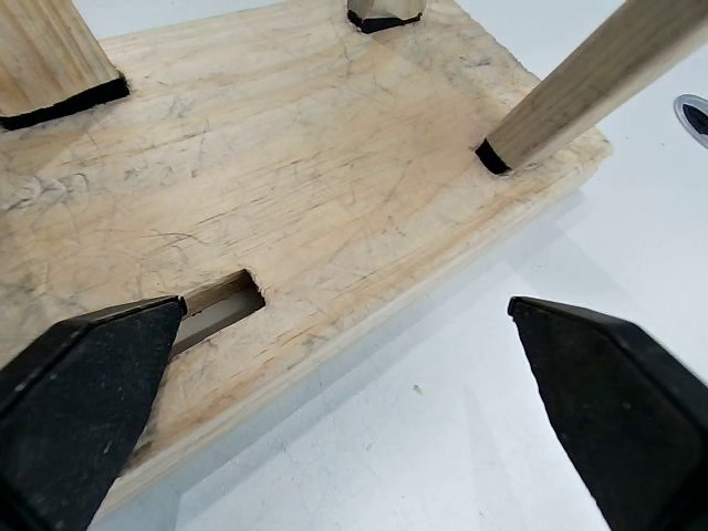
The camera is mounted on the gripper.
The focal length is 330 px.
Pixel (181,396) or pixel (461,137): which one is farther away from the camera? Pixel (461,137), I'd say.
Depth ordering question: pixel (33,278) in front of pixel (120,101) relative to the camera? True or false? true
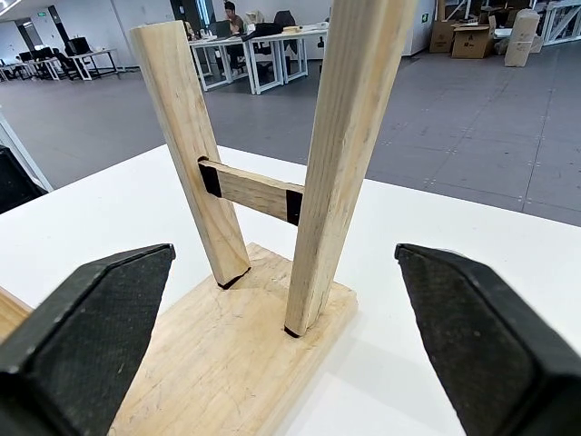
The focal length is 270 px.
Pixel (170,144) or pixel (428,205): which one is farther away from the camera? Pixel (428,205), I'd say.
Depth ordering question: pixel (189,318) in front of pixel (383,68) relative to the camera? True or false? false
